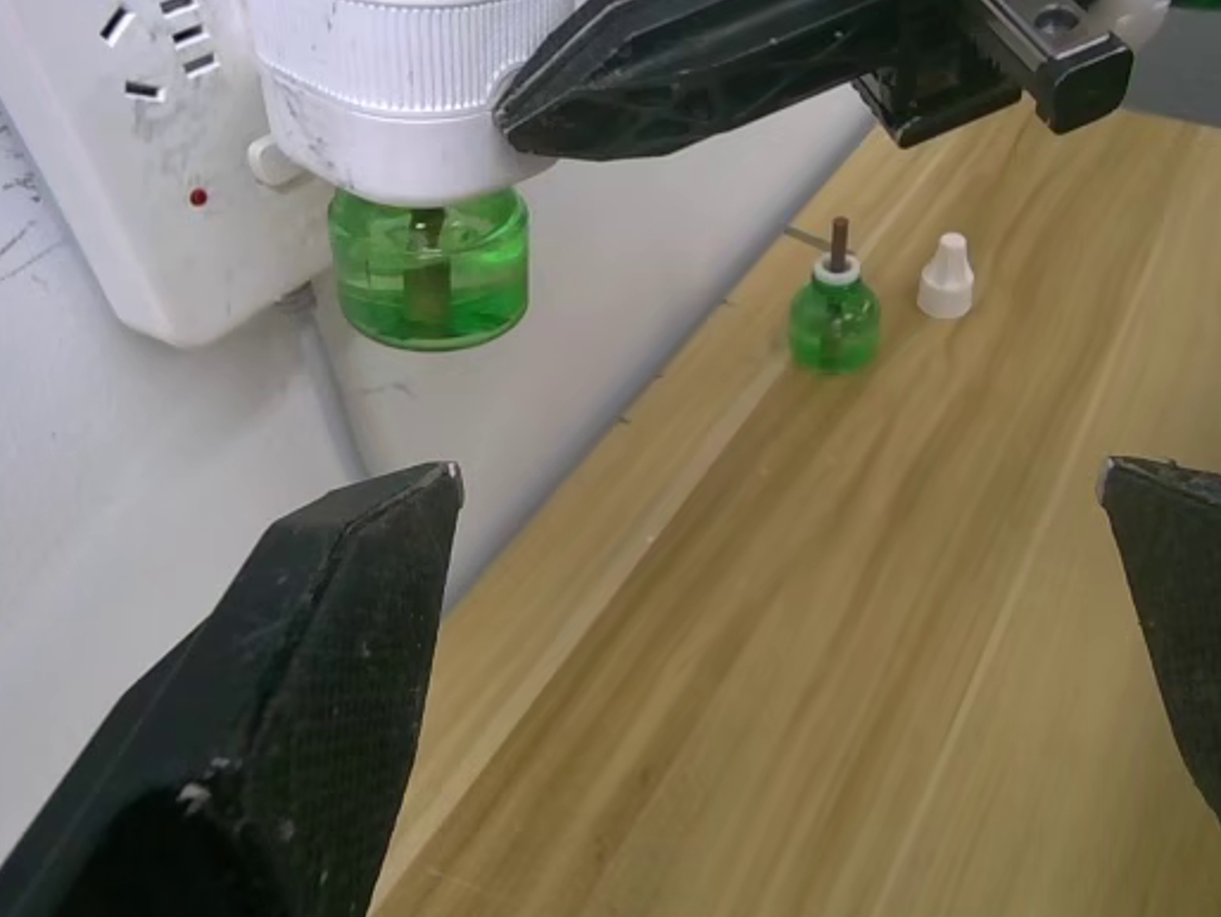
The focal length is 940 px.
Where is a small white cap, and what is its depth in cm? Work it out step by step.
Location: (949, 281)
Opposite edges: (946, 234), (946, 319)
Size in pixels = 319 − 234 = 85 px
Real size ≈ 4.4 cm
Distance from the camera = focal length × real size / size in pixels = 940 × 4.4 / 85 = 48.7 cm
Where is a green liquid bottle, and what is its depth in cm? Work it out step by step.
Location: (431, 276)
Opposite edges: (336, 270), (526, 270)
Size in pixels = 526 − 336 = 190 px
Real size ≈ 3.9 cm
Distance from the camera = focal length × real size / size in pixels = 940 × 3.9 / 190 = 19.3 cm
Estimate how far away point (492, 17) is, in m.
0.159
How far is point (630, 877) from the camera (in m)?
0.312
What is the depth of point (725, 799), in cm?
32.8
